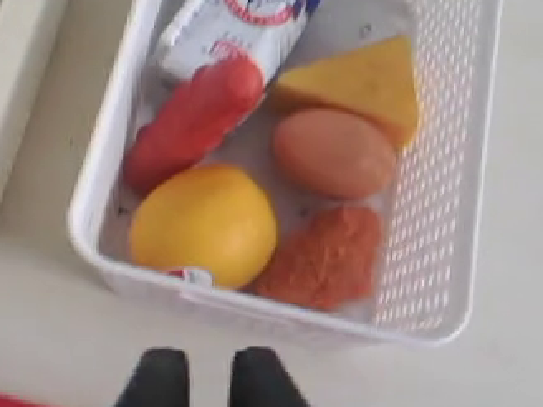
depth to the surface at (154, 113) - 36.1 centimetres
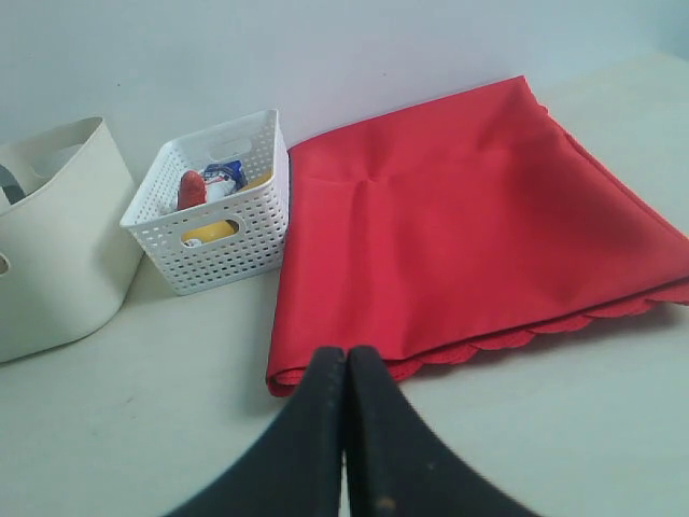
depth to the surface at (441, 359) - 34.5 centimetres
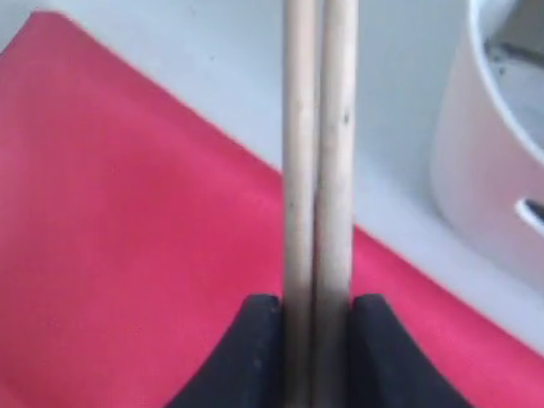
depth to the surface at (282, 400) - 10.8 centimetres
